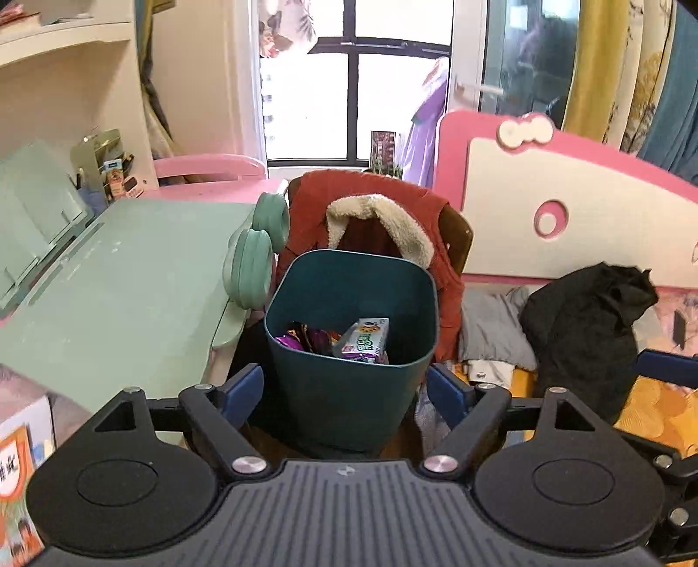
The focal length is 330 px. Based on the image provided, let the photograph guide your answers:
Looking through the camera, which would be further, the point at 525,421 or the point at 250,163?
the point at 250,163

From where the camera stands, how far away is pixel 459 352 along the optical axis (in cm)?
71.3

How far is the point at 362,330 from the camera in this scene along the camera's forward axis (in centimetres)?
51.8

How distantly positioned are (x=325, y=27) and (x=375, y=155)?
1.060 m

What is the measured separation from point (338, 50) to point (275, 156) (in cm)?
98.7

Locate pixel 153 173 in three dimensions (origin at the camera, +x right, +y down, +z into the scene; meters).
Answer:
(-0.508, -0.310, 0.716)

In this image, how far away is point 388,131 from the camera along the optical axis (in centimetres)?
220.5

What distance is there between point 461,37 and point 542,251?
0.620 metres

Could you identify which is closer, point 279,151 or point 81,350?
point 81,350

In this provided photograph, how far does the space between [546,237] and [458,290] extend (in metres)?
0.354

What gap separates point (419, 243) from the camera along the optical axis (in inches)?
23.91

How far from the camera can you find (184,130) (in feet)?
2.411

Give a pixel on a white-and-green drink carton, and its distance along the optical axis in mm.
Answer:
(362, 340), 474 mm

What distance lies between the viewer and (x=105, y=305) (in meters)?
0.358

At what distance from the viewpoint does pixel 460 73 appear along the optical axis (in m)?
0.686

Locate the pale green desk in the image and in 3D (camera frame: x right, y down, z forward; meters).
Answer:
(131,284), at (-0.306, -0.009, 0.395)

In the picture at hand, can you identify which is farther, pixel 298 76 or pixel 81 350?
pixel 298 76

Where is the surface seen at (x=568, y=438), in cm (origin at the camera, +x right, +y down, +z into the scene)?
(5.3, 3.5, 5.9)

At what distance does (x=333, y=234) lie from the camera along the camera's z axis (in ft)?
2.355
